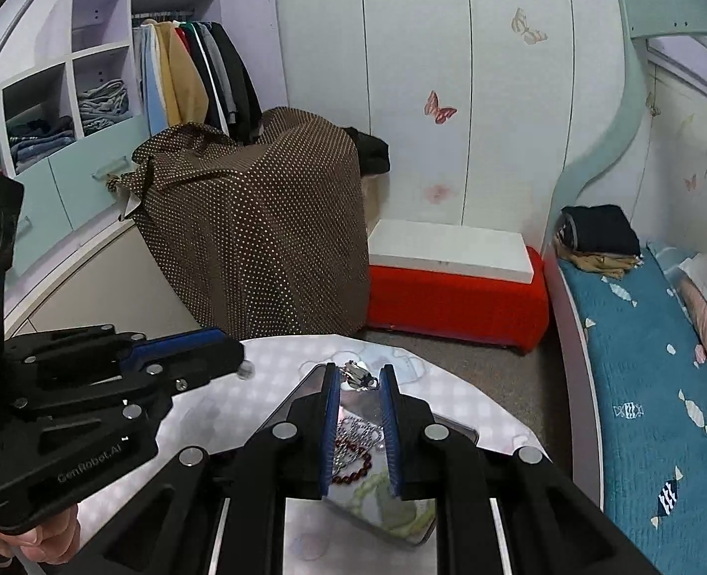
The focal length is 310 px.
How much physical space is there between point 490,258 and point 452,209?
30.2 cm

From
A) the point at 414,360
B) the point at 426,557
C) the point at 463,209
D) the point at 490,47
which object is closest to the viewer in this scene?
the point at 426,557

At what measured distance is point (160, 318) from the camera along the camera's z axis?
842 mm

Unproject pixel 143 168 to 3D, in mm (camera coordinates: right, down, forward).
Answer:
(-589, -337, 666)

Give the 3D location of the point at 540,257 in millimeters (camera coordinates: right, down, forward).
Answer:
(804, -133, 1142)

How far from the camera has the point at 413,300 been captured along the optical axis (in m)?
1.11

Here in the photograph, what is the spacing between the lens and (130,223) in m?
0.70

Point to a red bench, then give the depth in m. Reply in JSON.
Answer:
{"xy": [458, 291], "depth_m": 1.031}

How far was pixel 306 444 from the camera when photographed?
0.07 m

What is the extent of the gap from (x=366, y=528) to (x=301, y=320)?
21.85 inches

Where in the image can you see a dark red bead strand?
[353, 471]

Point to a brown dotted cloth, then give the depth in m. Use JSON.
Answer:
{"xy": [259, 222], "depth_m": 0.592}

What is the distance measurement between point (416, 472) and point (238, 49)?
1438 mm

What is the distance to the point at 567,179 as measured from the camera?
93.1 cm

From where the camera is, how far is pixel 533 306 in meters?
0.96

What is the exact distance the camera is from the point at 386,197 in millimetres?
1278

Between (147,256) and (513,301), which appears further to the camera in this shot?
(513,301)

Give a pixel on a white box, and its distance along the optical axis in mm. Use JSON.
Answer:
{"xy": [453, 256], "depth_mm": 1048}

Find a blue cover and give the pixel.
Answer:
[647,381]

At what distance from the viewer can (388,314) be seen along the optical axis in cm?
119.2

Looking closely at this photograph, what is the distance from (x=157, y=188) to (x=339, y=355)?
685 millimetres
